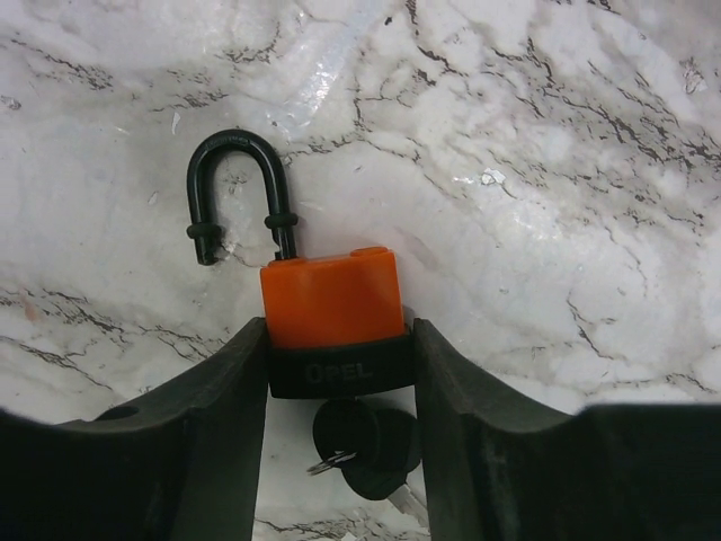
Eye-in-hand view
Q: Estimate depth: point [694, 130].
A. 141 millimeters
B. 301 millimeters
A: A. 141 millimeters
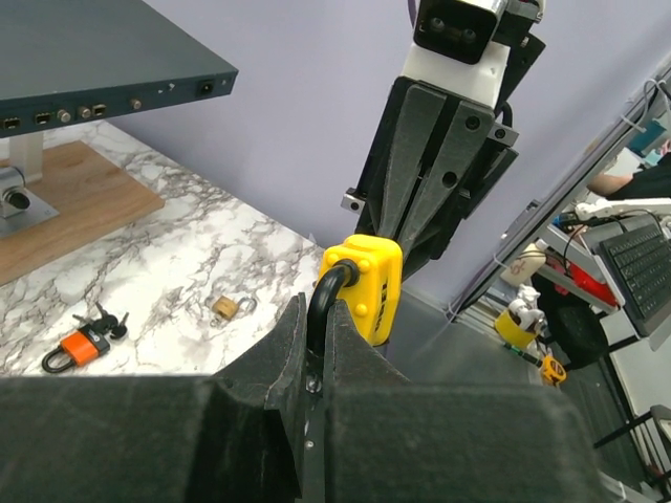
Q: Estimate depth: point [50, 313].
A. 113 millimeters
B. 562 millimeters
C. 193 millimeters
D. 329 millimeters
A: B. 562 millimeters
